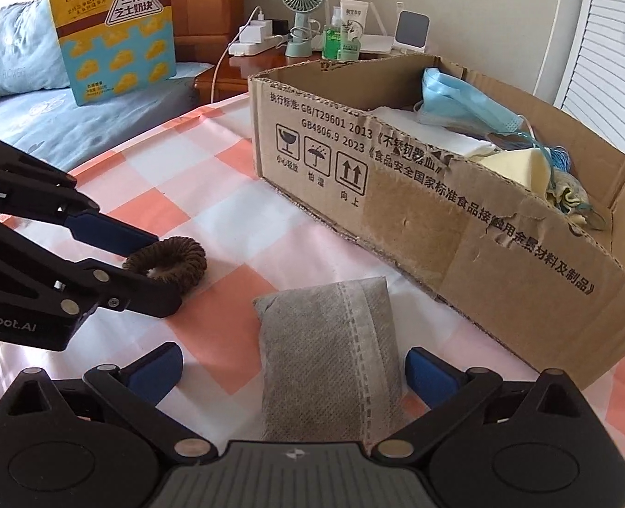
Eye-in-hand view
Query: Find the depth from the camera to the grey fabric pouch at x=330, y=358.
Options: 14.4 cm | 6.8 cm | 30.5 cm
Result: 14.4 cm
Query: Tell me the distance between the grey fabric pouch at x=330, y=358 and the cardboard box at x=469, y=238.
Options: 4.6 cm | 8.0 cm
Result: 8.0 cm
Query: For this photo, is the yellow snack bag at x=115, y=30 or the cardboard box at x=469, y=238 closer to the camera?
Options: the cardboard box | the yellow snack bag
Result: the cardboard box
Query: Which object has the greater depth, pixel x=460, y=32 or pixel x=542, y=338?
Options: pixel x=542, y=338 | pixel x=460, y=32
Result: pixel x=460, y=32
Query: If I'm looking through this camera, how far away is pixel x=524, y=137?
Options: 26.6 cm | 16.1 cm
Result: 26.6 cm
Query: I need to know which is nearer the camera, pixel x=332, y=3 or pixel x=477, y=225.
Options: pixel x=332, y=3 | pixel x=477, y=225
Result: pixel x=477, y=225
